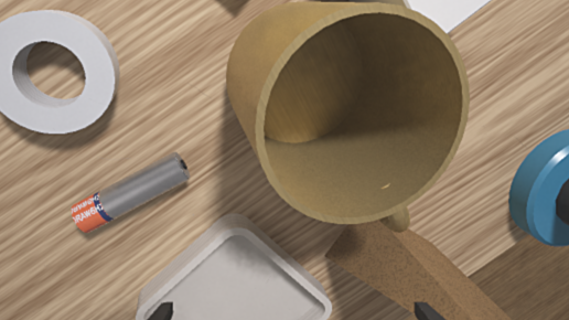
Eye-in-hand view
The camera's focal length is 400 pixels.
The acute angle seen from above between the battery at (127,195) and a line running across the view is 25 deg.
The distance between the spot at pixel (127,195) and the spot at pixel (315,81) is 12.5 centimetres.
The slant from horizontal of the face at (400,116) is 90 deg.
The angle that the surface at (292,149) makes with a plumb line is 0 deg.
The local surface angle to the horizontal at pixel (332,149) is 90 deg.
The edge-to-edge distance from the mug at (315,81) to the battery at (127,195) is 4.0 centimetres.
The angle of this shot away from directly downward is 26 deg.
